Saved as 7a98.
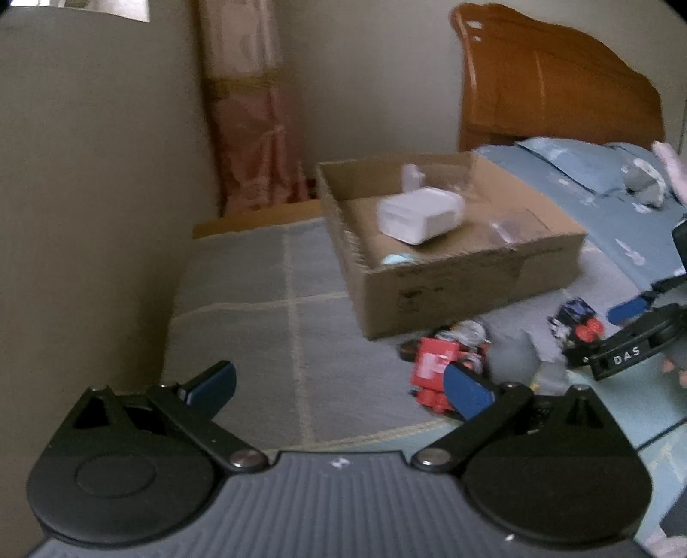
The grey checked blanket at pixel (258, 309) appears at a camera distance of 301 millimeters.
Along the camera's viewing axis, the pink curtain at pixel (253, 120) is 763 millimeters out.
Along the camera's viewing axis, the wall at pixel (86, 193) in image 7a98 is 234 millimeters out.
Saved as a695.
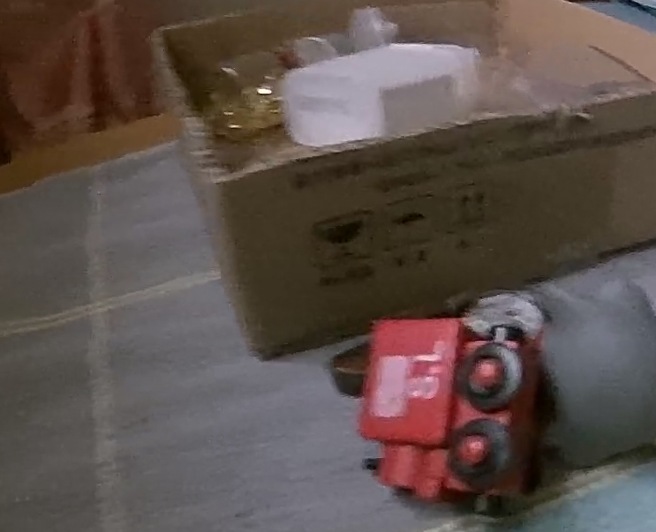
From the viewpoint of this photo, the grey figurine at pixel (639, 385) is 164 millimeters away.
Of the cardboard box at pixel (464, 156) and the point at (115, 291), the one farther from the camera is the point at (115, 291).
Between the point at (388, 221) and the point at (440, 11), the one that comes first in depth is the point at (388, 221).
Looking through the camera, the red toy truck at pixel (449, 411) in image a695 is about 167 millimeters away.
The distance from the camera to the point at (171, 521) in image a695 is 183 millimeters.
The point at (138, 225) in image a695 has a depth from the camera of 324 millimeters.
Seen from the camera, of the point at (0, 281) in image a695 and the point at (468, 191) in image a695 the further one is the point at (0, 281) in image a695.
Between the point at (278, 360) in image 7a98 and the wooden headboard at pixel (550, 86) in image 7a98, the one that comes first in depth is the point at (278, 360) in image 7a98.
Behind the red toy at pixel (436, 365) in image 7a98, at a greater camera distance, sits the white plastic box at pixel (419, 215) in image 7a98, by 100 millimeters.
